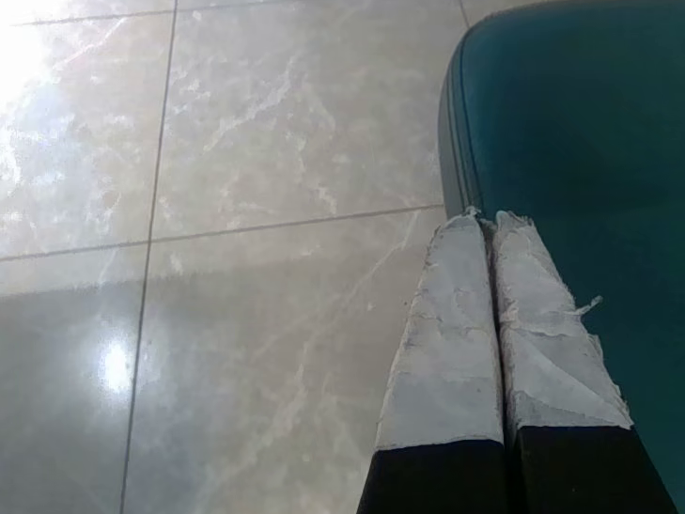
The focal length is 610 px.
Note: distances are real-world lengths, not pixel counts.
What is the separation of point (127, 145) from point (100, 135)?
5.9 cm

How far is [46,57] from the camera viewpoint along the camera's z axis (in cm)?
126.3

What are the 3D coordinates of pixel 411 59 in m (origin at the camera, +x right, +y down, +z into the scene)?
(0.136, -0.384, 1.181)

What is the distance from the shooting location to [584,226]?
238mm

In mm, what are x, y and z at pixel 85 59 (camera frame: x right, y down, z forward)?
(-488, -380, 1251)

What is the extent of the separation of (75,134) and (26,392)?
18.82 inches

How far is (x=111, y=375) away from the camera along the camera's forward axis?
873 millimetres

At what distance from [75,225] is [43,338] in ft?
0.647

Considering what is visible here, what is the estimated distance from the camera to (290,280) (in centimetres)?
93.0

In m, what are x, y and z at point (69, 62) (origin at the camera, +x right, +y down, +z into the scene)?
(-0.517, -0.373, 1.251)

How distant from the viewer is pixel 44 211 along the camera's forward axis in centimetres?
104.5

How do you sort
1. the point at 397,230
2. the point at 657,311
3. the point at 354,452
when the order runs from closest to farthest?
the point at 657,311 → the point at 354,452 → the point at 397,230

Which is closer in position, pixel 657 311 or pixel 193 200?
pixel 657 311

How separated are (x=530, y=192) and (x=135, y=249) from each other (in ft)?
2.752

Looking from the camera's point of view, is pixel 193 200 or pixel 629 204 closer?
pixel 629 204

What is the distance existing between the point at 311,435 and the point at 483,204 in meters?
0.612

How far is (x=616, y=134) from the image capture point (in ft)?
0.818

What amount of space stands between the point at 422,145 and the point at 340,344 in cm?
39.7

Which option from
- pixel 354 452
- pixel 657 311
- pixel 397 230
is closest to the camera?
pixel 657 311

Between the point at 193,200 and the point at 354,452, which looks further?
the point at 193,200

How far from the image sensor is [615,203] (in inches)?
9.44

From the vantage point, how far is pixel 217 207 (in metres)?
1.019

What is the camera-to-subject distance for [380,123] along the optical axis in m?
1.092
